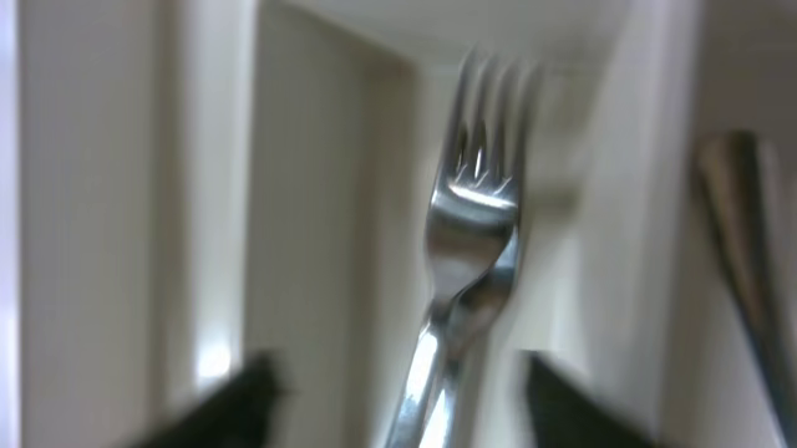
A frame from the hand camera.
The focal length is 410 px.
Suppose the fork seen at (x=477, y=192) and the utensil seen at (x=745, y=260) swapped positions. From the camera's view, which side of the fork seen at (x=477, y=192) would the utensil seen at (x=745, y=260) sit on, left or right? left
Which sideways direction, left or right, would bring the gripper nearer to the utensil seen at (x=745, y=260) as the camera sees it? right
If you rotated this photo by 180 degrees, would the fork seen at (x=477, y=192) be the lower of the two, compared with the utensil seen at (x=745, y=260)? yes
